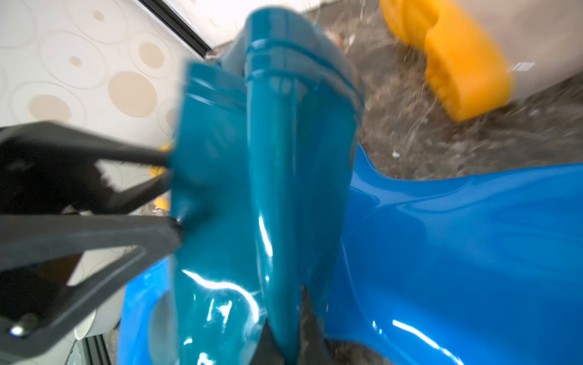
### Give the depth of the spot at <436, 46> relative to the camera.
Estimated at 162 mm.

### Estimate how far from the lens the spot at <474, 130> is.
Approximately 181 mm.

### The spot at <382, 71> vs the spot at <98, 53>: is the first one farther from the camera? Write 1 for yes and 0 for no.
0

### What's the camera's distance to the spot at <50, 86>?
It's about 424 mm away.

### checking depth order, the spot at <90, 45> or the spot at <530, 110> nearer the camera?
The spot at <530, 110> is in front.

